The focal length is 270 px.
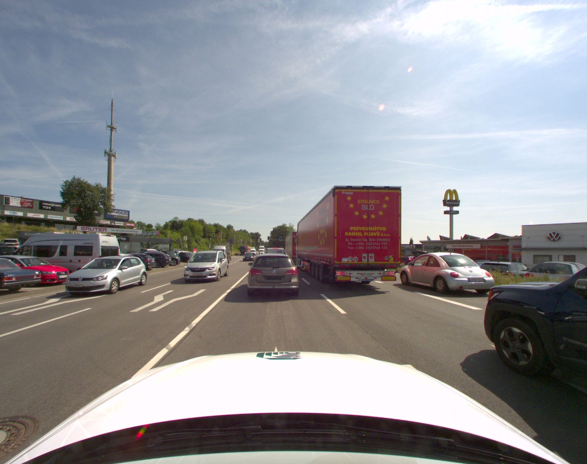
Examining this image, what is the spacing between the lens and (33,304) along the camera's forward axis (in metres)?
7.67

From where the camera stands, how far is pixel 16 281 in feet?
31.3

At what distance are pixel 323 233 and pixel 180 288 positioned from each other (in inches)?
266

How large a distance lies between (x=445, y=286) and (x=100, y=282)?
1275 centimetres

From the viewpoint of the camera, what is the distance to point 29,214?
59071 mm

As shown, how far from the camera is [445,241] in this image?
120 ft

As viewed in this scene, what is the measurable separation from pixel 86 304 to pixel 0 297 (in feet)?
13.0

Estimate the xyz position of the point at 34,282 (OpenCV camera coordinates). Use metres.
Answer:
(-10.72, 2.04, 10.21)

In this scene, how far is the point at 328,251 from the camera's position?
11157 millimetres

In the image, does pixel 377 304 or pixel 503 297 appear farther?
pixel 377 304

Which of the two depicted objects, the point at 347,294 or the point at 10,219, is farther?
the point at 10,219

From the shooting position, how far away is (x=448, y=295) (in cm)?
953

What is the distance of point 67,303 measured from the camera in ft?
25.8

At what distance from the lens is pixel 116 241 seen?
1584 cm

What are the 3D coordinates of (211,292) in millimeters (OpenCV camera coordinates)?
(-3073, 2232, 9666)

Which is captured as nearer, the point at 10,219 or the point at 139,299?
the point at 139,299

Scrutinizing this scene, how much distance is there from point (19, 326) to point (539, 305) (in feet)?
29.5

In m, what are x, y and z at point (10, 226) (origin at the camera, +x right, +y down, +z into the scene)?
(-58.85, -1.21, 51.75)

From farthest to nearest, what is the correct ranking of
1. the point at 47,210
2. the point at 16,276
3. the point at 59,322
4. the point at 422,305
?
the point at 47,210, the point at 16,276, the point at 422,305, the point at 59,322

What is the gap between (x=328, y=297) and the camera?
28.6 feet

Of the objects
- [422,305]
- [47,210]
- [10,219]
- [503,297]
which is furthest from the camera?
[47,210]

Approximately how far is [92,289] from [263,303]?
7173 millimetres

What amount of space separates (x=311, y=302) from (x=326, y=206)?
5.17m
